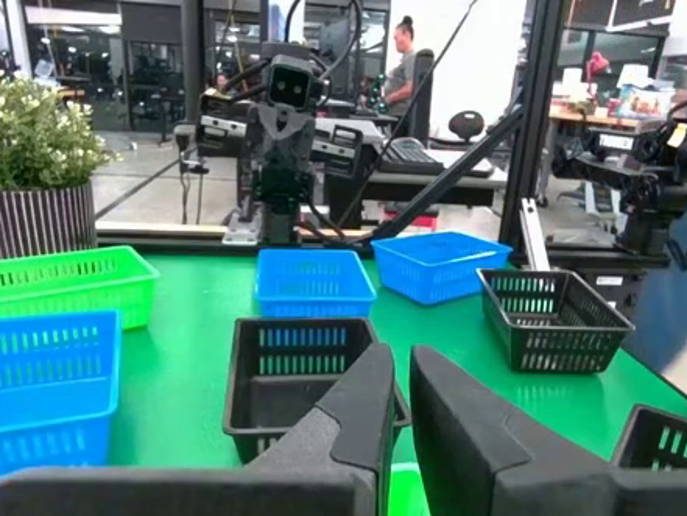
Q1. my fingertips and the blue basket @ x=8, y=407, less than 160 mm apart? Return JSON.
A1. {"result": false}

